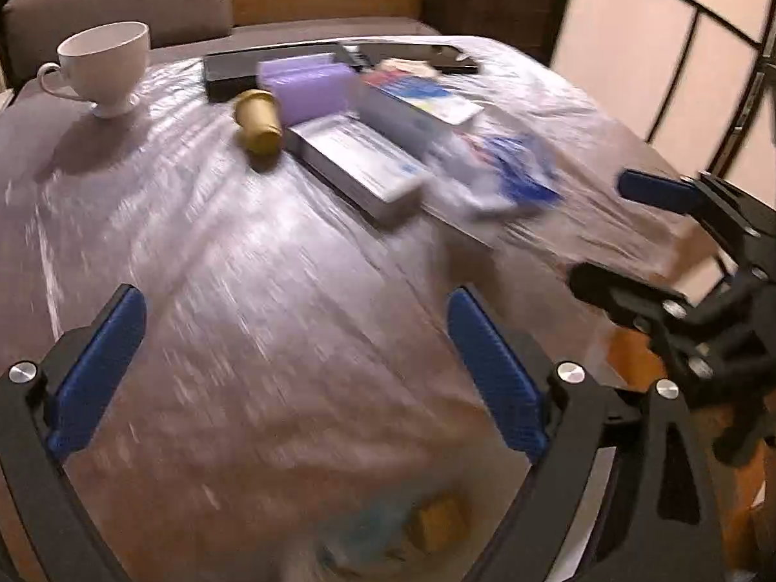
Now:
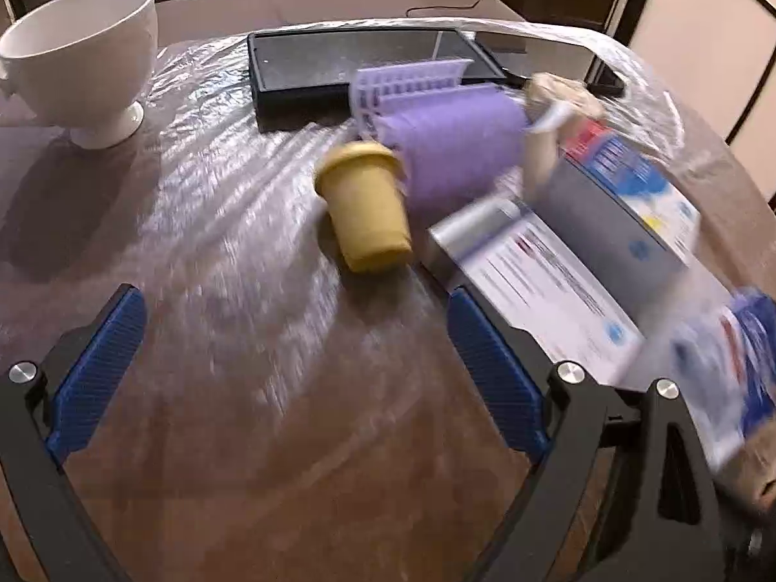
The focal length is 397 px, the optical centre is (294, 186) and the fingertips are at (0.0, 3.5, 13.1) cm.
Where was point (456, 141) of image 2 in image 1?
[310, 88]
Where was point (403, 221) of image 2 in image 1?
[274, 122]
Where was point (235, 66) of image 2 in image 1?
[195, 74]
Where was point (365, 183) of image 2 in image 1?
[254, 106]
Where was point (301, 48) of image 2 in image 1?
[237, 58]
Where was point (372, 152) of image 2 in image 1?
[258, 93]
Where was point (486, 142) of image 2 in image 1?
[329, 88]
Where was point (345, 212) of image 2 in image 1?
[244, 122]
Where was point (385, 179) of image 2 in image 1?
[265, 104]
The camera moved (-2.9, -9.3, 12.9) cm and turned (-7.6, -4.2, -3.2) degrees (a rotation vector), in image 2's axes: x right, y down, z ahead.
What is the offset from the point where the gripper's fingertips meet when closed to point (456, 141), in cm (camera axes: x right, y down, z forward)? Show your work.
In image 1: (310, 88)
Lens distortion: too large to triangulate
Estimated depth ≈ 14.5 cm
Right of the camera ≈ 6.3 cm
Down from the camera ≈ -1.8 cm
From the fingertips = (right, down, depth) - fingertips = (6.3, -1.8, 14.5) - (0.0, 3.5, 13.1) = (6.3, -5.3, 1.4) cm
Between the fingers? no
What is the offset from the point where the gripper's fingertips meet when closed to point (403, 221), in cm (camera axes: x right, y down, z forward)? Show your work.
In image 1: (274, 122)
Lens distortion: small
Corrected for the turn = (274, 122) rotated by (7.6, 4.2, 3.2) degrees = (308, 66)
Disparity in y = 66 - 221 = -155 px
Pixels from centre = 66 - 186 = -120 px
Depth = (focal length × move down - pixels from centre × move ahead) / disparity = (397 × (-9.3) - (-120) × 12.9) / (-155) = (-3692.1 - (-1548)) / (-155) = -2144.1 / (-155) = 13.8 cm
Right of the camera = (x - centre x) × depth / focal length = (403 - 294) × 13.8 / 397 = 3.8 cm
Down from the camera = (y - centre y) × depth / focal length = (221 - 186) × 13.8 / 397 = 1.2 cm
From the fingertips = (right, down, depth) - fingertips = (3.8, 1.2, 13.8) - (0.0, 3.5, 13.1) = (3.8, -2.3, 0.7) cm
Between the fingers? no
